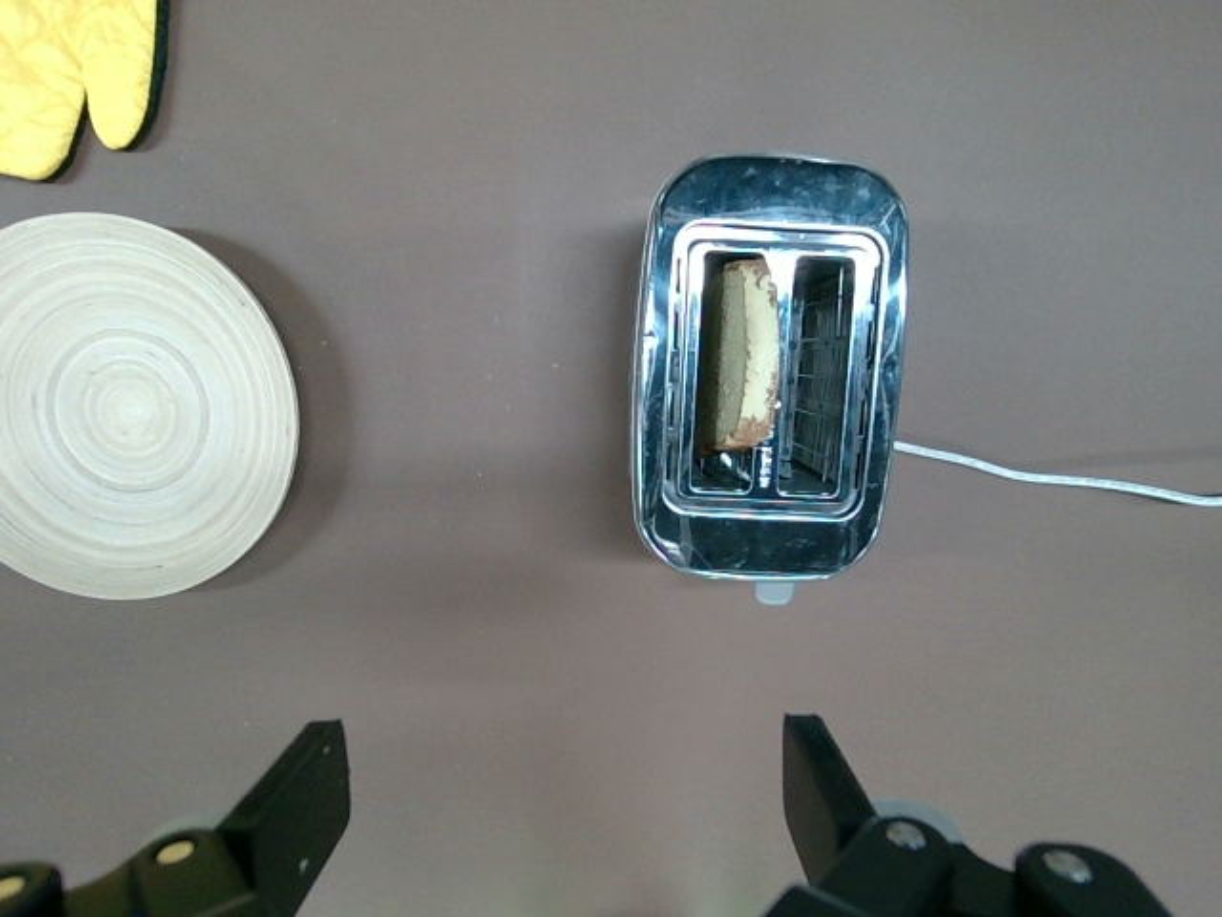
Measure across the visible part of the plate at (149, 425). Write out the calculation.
Real span ≈ 29.3 cm
Edge pixels: (149, 226), (149, 597)
Span in the image = 597 - 226 = 371 px
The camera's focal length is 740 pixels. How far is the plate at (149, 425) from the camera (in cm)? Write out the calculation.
Distance = focal length × real span / span in the image = 740 × 29.3 / 371 = 58.4 cm
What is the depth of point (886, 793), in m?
0.657
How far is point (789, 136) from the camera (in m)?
0.581
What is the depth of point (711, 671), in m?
0.641
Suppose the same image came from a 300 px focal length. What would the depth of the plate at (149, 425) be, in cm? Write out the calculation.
Distance = focal length × real span / span in the image = 300 × 29.3 / 371 = 23.7 cm
